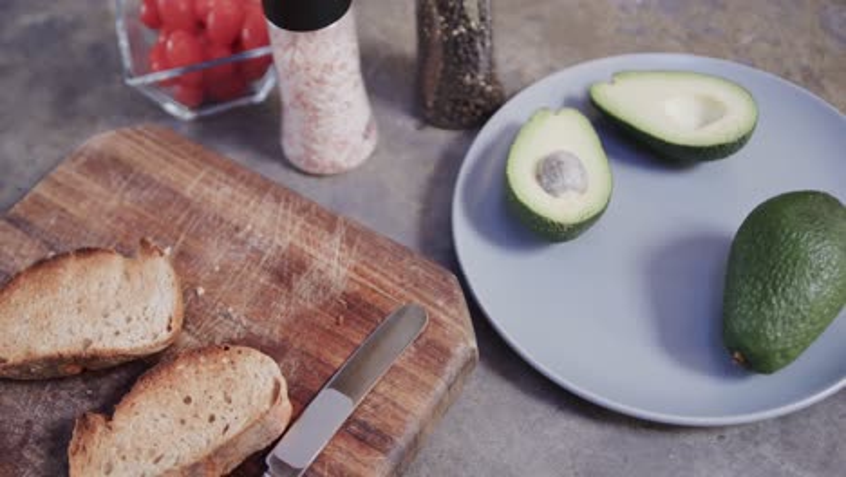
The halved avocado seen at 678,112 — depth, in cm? roughly 90.4 cm
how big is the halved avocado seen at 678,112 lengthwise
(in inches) roughly 4.1 in
